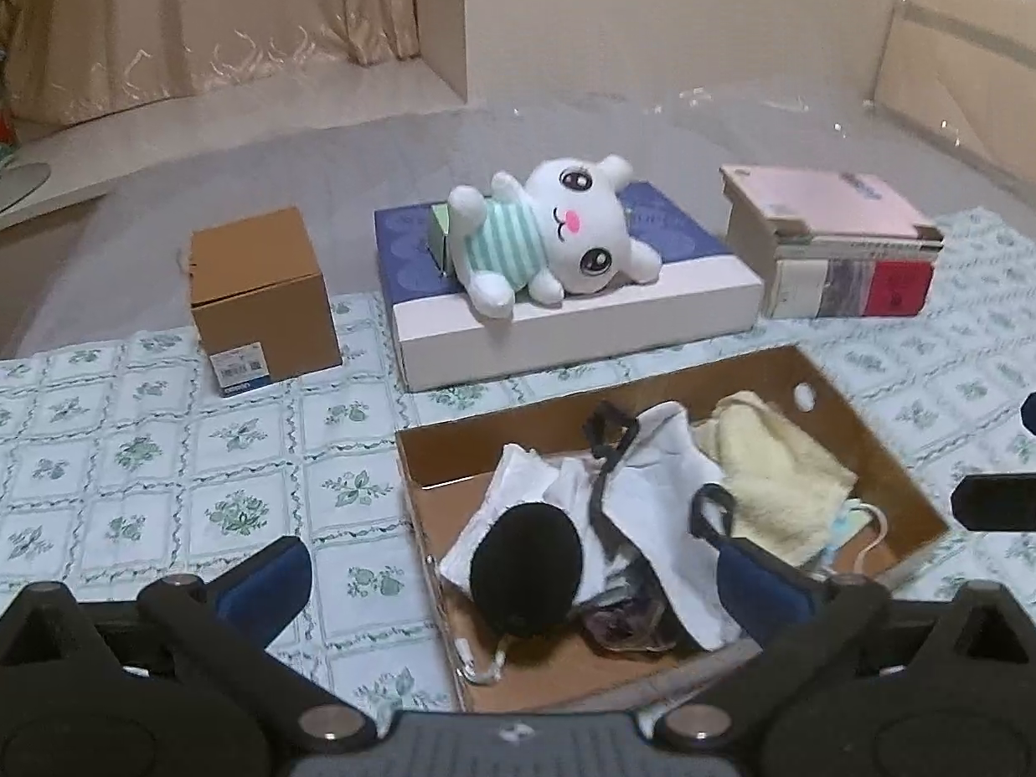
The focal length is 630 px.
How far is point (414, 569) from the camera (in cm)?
41.2
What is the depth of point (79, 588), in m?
0.376
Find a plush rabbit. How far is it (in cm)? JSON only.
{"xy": [553, 237], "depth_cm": 52.1}
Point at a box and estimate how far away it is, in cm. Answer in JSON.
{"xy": [260, 293], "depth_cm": 50.5}
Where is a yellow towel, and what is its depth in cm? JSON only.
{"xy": [780, 509], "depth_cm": 36.4}
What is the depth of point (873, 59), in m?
1.428
